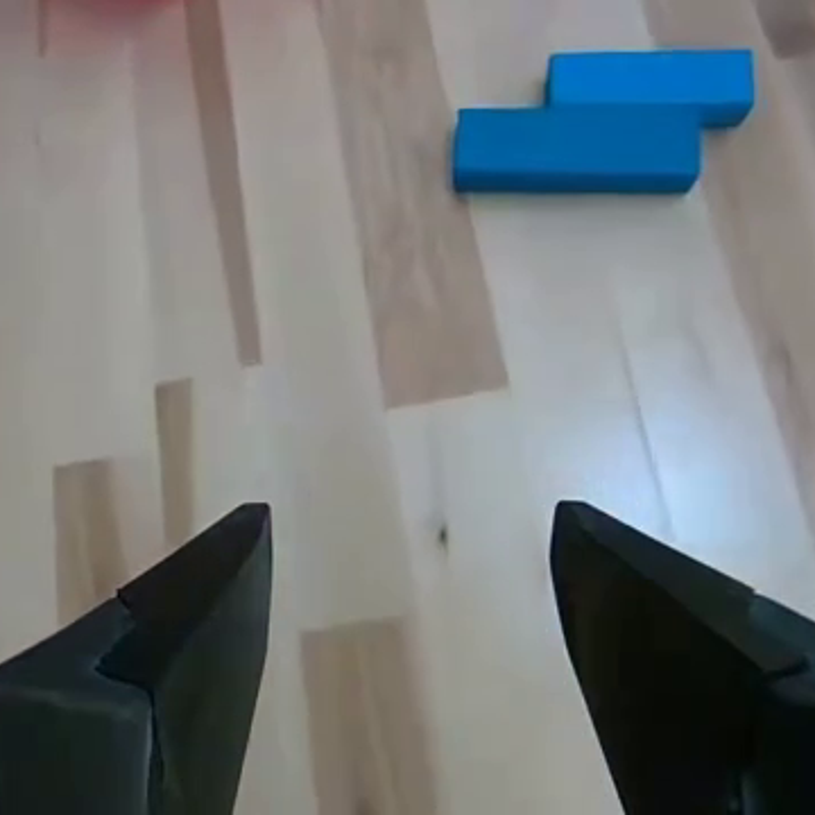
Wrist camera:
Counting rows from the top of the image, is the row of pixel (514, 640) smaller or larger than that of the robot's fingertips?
larger
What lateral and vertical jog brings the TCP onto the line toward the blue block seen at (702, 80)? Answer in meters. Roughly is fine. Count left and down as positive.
(-0.13, -0.08)
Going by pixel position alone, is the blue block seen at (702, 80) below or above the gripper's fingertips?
above
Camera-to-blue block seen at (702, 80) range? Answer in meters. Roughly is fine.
0.27
